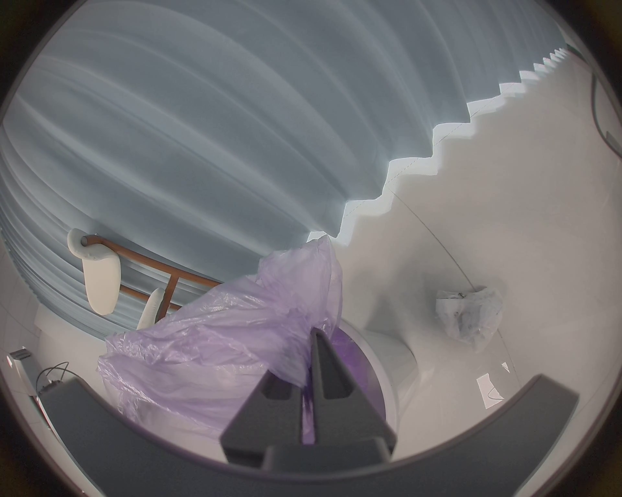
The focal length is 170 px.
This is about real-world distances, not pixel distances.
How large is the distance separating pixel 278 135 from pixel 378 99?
0.863ft

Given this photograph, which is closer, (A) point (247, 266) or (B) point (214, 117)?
(B) point (214, 117)

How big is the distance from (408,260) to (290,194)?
32.5 centimetres

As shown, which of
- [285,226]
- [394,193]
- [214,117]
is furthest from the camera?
[285,226]

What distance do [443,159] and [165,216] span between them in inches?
32.76

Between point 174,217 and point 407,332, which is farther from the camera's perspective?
point 174,217

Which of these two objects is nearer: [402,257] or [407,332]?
[407,332]

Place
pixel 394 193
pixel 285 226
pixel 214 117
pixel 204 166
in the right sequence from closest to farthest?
pixel 214 117 < pixel 204 166 < pixel 394 193 < pixel 285 226

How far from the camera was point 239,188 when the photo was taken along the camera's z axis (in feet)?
1.459

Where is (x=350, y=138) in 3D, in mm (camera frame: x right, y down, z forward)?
(92, -250, 335)

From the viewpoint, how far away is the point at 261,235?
1.681 feet

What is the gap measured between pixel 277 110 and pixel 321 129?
0.107 m

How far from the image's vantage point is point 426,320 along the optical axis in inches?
11.15

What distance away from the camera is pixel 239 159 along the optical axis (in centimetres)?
31.1

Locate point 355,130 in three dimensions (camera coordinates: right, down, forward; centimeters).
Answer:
(10.3, -26.7, 32.7)

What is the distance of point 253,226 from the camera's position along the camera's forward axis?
49.2 centimetres

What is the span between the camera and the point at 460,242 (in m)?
0.282

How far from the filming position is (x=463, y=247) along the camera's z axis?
27.6cm

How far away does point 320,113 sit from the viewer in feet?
0.934

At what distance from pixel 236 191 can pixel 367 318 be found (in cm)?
48.6

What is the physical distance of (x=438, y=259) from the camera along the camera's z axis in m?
0.312

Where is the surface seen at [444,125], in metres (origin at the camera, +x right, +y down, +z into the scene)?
(0.416, -0.378, 0.354)

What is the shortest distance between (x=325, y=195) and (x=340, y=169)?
8.4cm
